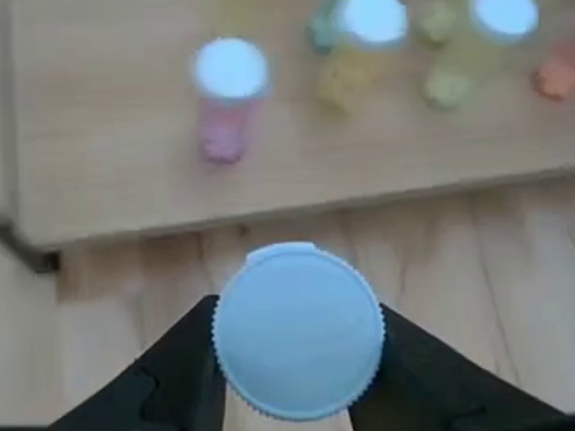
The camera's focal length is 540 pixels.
Query: For the wide white cap @ <299, 329> to reach the pink bottle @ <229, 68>, which depth direction relative to the camera is needed: farther or closer?
Result: farther
Query: Vertically in the image, from the pink bottle to the wide white cap @ <299, 329>: up or down?
Result: down
Query: Is the wide white cap @ <299, 329> narrow enough for fingers limited to a 0.01 m opening?
Result: nope
Query: Does the pink bottle measure more than 0.05 m in width?
Result: nope
